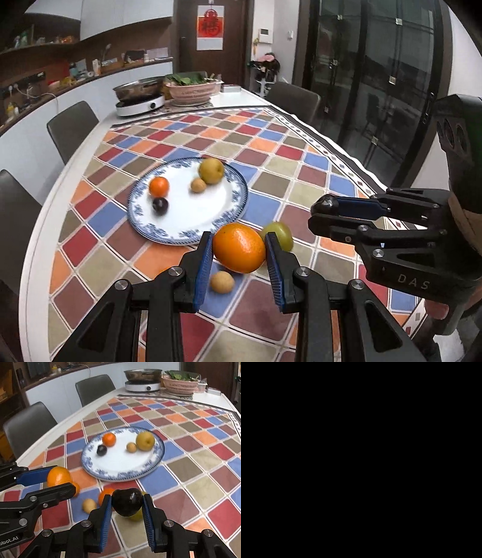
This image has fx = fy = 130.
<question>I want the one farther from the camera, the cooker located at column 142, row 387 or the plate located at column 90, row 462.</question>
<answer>the cooker</answer>
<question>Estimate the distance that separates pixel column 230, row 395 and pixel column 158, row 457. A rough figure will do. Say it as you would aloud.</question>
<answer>two hundred thirty-eight centimetres</answer>
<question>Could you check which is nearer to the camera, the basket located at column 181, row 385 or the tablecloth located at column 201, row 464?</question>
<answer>the tablecloth</answer>
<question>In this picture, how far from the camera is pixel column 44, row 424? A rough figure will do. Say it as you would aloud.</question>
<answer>eighty-two centimetres</answer>
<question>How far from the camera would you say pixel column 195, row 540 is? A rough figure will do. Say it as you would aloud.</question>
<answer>six centimetres</answer>
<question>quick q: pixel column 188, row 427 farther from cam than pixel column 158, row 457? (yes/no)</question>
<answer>yes</answer>
